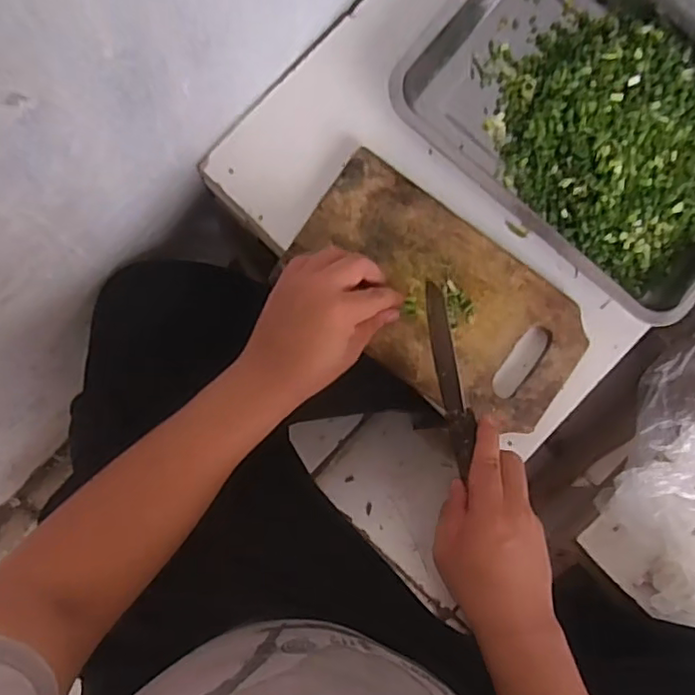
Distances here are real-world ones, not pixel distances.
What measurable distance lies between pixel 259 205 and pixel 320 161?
0.230ft

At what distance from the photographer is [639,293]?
61.2 centimetres

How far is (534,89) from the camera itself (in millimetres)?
616

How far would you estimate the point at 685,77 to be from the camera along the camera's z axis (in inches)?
24.10

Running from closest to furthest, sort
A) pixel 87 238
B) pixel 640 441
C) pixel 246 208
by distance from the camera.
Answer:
pixel 87 238 < pixel 246 208 < pixel 640 441

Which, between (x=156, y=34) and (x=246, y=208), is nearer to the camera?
(x=156, y=34)

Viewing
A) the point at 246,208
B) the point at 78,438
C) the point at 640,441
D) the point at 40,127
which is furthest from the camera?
the point at 78,438

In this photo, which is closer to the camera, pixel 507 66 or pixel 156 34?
pixel 156 34

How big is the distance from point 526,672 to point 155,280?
639 millimetres

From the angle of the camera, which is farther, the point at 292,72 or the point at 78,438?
the point at 78,438

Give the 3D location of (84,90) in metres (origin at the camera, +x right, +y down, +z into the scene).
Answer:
(-0.160, -0.152, 0.397)

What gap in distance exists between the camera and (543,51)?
63.9cm

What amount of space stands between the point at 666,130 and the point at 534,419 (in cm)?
28.5

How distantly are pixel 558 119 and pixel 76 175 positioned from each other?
422mm

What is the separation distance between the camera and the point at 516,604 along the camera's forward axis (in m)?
0.431

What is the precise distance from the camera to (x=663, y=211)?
0.601 meters

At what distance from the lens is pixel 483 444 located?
0.487 m

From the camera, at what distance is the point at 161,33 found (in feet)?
1.392

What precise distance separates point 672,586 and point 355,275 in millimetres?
461

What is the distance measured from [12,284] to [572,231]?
1.608 ft

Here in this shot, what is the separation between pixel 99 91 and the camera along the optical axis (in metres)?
0.409

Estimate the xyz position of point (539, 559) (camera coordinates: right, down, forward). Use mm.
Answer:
(145, 162, 451)

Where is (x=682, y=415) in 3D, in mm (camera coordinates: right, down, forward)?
(362, 78, 674)
